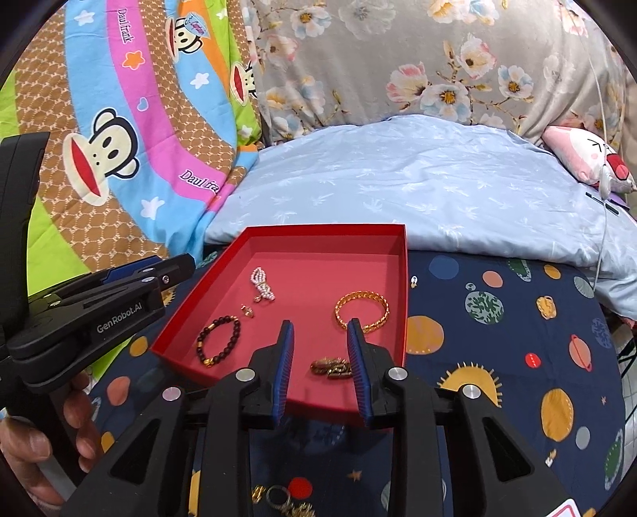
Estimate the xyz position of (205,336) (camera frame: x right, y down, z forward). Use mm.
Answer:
(-139, 83, 269)

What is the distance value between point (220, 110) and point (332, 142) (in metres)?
0.407

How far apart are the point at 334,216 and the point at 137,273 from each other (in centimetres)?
31.3

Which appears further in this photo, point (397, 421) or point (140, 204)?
point (140, 204)

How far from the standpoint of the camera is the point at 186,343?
25.2 centimetres

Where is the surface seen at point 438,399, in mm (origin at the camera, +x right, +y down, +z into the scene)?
(39, 43, 66)

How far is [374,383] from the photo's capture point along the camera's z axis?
74 millimetres

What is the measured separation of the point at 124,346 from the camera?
27.1 centimetres

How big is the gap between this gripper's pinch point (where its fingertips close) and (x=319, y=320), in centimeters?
14.0

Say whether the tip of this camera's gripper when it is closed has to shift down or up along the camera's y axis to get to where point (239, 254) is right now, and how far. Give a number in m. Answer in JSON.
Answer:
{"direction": "up", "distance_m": 0.056}

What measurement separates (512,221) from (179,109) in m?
0.824

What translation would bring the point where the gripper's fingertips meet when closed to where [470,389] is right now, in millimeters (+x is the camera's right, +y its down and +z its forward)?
(48, 4, -66)

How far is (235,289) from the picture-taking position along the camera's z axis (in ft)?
1.092

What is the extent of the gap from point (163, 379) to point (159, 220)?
0.319 m

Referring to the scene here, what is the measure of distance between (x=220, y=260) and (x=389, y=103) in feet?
3.099

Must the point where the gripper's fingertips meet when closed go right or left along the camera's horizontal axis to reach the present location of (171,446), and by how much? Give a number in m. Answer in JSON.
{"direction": "left", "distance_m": 0.039}

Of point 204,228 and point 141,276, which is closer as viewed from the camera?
point 141,276

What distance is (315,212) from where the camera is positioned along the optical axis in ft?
1.314

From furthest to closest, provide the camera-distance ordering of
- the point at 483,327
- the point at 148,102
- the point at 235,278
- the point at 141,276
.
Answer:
the point at 148,102 → the point at 235,278 → the point at 483,327 → the point at 141,276

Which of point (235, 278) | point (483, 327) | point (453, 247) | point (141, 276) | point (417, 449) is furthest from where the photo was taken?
point (235, 278)

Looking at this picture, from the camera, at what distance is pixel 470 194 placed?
384 millimetres

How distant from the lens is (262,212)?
42.7 centimetres

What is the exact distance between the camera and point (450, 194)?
38.8 cm

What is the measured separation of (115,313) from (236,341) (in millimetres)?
200

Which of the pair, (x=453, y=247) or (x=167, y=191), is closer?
(x=453, y=247)

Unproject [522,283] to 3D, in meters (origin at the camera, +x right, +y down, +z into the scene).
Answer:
(0.268, 0.021, 0.246)

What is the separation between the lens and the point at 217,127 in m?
0.590
